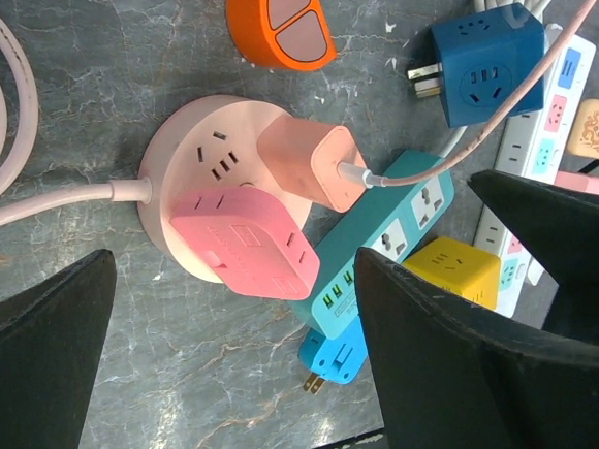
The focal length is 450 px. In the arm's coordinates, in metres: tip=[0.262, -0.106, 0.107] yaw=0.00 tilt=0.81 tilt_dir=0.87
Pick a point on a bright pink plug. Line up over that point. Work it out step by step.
Bright pink plug: at (232, 222)
Spot straight below the gripper: (136, 199)
Error right in the image: about 0.022 m
Error up in the image: about -0.002 m
Image right, in the arm's axes = (cos(yaw), sin(yaw)) = (cos(0.00), sin(0.00)) = (1.000, 0.000)
Image up, in the arm's axes = (-sin(yaw), cos(yaw)) = (0.000, 1.000)
Move = error right * image right + error up * image up = 0.022 * (1.000, 0.000) + (-0.002) * (0.000, 1.000) = (0.022, -0.002) m
New position = tip + move = (0.262, -0.106) + (0.022, -0.002) = (0.284, -0.108) m
Distance to move = sqrt(0.022^2 + (-0.002)^2) = 0.022 m
Already lined up (within 0.02 m)? 0.022 >= 0.02, so no
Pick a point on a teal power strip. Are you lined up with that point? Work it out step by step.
Teal power strip: at (393, 214)
Spot straight below the gripper: (136, 199)
Error right in the image: about 0.186 m
Error up in the image: about -0.040 m
Image right, in the arm's axes = (cos(yaw), sin(yaw)) = (cos(0.00), sin(0.00)) = (1.000, 0.000)
Image up, in the arm's axes = (-sin(yaw), cos(yaw)) = (0.000, 1.000)
Move = error right * image right + error up * image up = 0.186 * (1.000, 0.000) + (-0.040) * (0.000, 1.000) = (0.186, -0.040) m
New position = tip + move = (0.262, -0.106) + (0.186, -0.040) = (0.448, -0.146) m
Distance to move = sqrt(0.186^2 + (-0.040)^2) = 0.190 m
Lined up (within 0.02 m)? 0.190 >= 0.02, so no
